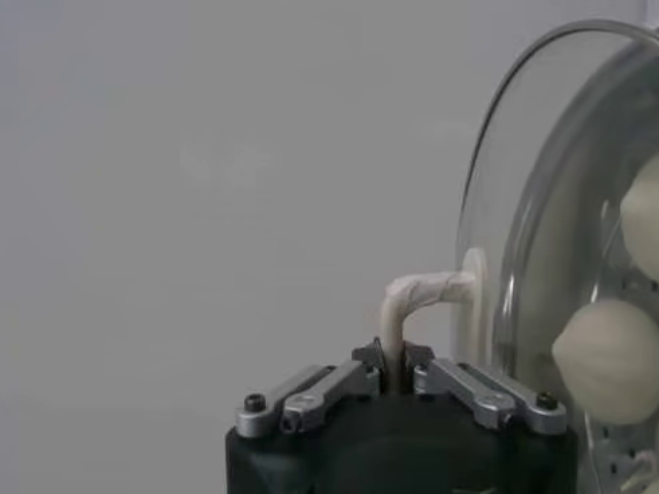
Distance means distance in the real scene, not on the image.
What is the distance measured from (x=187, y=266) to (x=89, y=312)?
0.416ft

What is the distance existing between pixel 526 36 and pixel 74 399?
26.90 inches

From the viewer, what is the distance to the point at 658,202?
19.7 centimetres

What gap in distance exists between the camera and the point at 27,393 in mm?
542

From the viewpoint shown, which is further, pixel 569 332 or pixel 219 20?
pixel 219 20

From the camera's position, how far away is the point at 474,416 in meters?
0.151

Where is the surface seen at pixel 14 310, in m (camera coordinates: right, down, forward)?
(-0.367, 0.075, 0.543)

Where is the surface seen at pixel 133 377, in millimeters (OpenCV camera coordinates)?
(-230, 155, 539)

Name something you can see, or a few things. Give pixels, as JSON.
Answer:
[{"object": "cover", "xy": [564, 203]}]

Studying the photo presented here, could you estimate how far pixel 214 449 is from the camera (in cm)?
53.8

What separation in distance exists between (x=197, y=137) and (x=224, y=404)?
31.8 centimetres

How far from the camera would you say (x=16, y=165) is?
0.540m

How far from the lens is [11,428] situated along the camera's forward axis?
1.777 feet

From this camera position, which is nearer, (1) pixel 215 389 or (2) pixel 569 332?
(2) pixel 569 332

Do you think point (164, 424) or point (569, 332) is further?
point (164, 424)

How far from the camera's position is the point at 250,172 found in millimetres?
531

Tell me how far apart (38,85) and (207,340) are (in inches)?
13.98

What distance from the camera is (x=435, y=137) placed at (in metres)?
0.510
